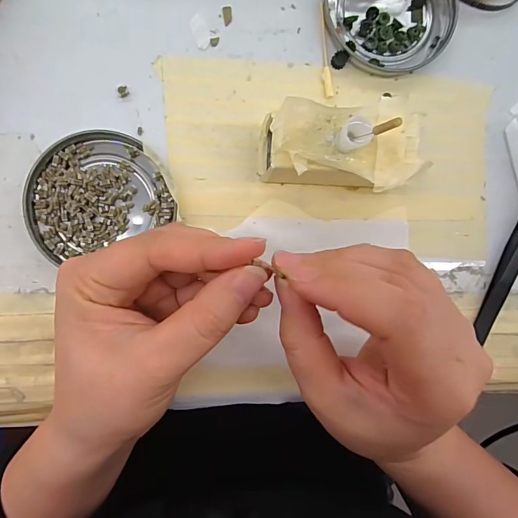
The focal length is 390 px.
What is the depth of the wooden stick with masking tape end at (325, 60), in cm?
23.0
